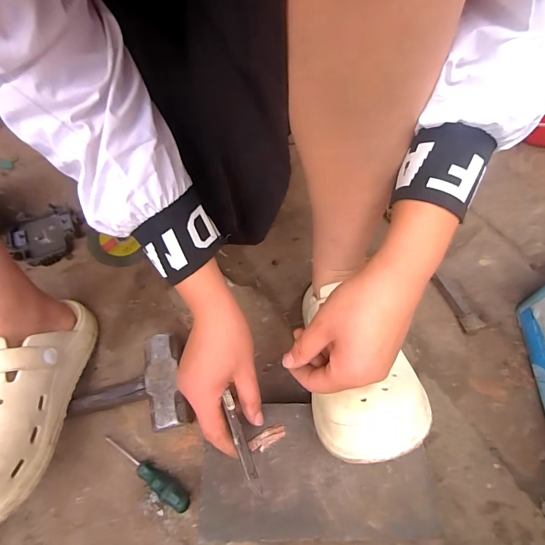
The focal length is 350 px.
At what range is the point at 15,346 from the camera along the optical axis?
0.354 meters

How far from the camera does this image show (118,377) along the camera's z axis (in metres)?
0.430

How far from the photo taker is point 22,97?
250 millimetres

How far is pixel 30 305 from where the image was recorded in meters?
0.378

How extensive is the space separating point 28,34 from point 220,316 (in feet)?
0.789

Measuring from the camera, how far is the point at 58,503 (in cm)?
37.6

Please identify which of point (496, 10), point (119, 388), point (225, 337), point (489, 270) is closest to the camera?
point (496, 10)

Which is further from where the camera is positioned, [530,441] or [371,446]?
[530,441]

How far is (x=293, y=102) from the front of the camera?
9.96 inches

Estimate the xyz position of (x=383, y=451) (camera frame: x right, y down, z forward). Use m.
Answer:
(0.088, 0.142, 0.278)

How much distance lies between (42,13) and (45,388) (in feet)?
1.063

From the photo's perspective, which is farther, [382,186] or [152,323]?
[152,323]

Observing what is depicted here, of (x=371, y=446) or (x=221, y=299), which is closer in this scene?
(x=371, y=446)

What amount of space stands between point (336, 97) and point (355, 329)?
0.156m

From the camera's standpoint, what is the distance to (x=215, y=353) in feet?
1.043

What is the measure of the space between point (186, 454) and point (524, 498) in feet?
1.235

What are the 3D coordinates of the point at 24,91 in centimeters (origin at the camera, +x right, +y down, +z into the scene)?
(-17.3, -12.6, 24.6)

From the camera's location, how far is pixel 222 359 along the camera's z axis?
31.6 cm

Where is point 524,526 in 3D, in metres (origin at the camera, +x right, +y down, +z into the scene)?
(0.268, 0.270, 0.374)

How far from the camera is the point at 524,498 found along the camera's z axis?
1.261 feet

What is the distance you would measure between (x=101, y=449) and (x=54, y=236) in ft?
1.047

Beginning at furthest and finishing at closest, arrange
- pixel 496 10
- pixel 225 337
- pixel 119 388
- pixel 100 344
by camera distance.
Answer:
1. pixel 100 344
2. pixel 119 388
3. pixel 225 337
4. pixel 496 10

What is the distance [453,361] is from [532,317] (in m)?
0.110
